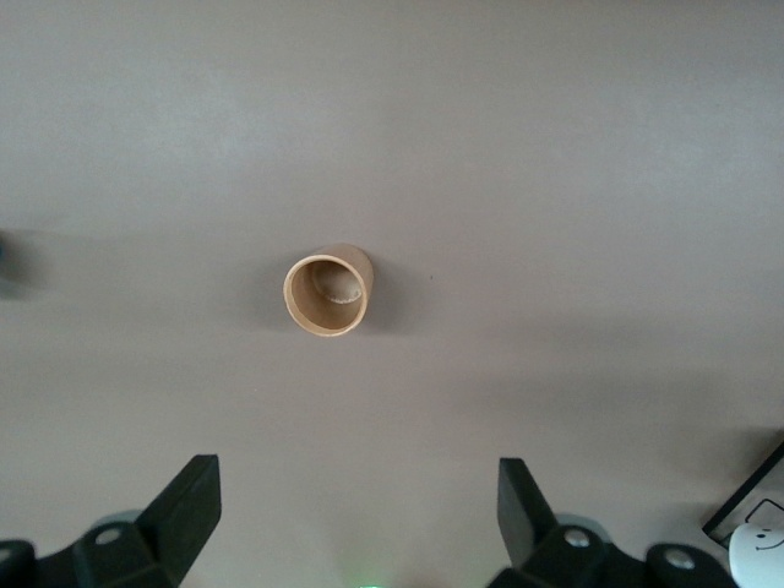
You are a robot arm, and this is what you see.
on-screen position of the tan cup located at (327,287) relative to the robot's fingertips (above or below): Above.
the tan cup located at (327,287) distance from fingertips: 413 mm.
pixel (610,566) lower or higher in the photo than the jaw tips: Lower.
